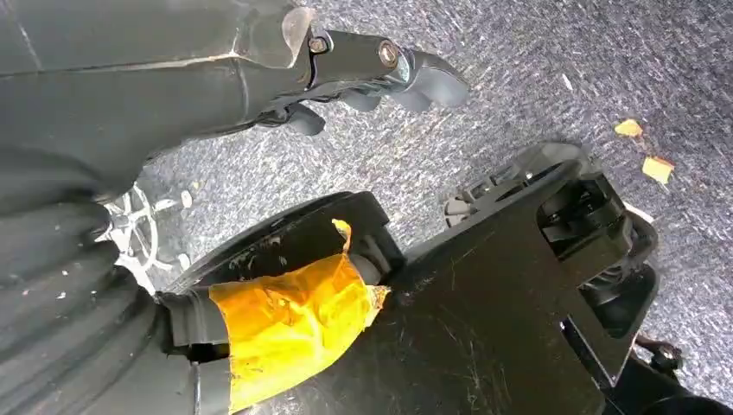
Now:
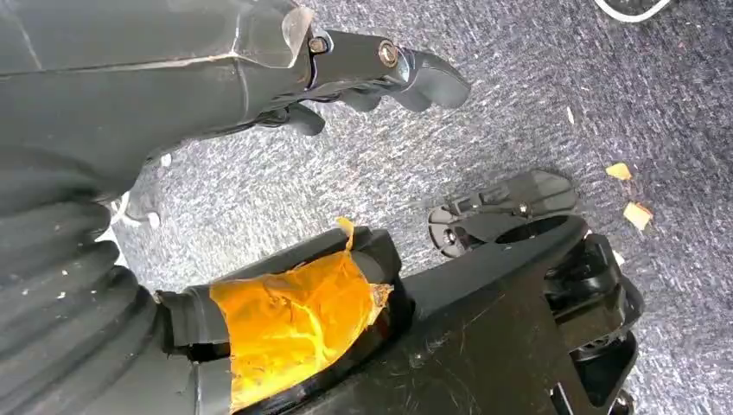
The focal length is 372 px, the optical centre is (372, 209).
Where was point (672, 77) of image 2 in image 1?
[665, 22]
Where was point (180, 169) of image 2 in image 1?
[202, 207]
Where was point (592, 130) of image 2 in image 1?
[592, 92]
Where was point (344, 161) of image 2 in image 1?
[353, 170]
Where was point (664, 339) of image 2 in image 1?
[714, 294]
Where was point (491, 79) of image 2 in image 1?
[482, 63]
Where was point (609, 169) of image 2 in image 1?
[618, 128]
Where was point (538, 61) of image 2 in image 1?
[524, 36]
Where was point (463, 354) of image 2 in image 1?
[455, 290]
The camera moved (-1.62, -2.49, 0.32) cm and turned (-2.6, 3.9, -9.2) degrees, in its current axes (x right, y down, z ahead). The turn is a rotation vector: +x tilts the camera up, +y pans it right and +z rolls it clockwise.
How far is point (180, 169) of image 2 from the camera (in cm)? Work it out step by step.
Match in image 1: (202, 207)
Lens distortion: small
With the camera's turn undone = (202, 207) rotated by (2.6, -3.9, 9.2) degrees = (174, 160)
Shift in y = 160 - 169 = -9 px, too small to triangulate
Depth ≈ 94.5 cm
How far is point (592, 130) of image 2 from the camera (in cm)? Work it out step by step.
Match in image 1: (592, 92)
Lens distortion: small
With the camera's turn undone = (592, 92) rotated by (2.6, -3.9, 9.2) degrees = (578, 112)
Shift in y = 112 - 130 = -18 px
Pixels from centre = 112 - 209 = -97 px
Depth = (focal length · move down - pixels from centre · move ahead) / shift = (372 · (-2.49) - (-97) · 0.32) / (-18) = (-926.28 - (-31.04)) / (-18) = -895.24 / (-18) = 49.7 cm
